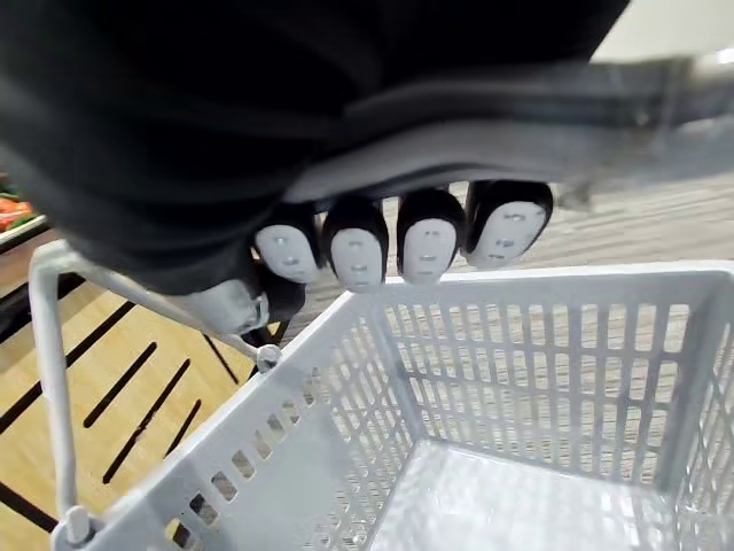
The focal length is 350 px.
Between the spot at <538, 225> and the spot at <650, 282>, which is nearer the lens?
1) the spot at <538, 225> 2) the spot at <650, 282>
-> 1
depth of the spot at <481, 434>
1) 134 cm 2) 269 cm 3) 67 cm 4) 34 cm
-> 4
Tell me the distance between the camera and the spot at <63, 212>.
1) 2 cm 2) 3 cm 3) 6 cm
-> 3
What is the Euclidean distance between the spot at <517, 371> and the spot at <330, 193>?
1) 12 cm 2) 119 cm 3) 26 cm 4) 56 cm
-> 3
